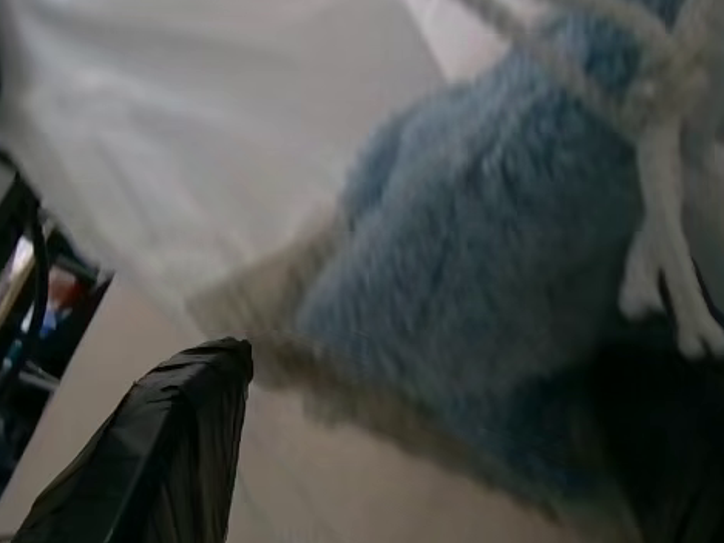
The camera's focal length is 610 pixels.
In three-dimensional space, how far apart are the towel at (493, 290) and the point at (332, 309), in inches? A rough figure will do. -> Approximately 1 inch.
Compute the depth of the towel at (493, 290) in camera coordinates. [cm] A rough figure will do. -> It's 7 centimeters away.
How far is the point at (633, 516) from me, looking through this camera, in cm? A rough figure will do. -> Approximately 8 centimeters.
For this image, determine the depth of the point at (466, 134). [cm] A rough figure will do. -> 7 centimeters from the camera.
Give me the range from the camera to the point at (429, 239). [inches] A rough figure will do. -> Somewhere near 3 inches.
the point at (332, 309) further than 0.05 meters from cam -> yes
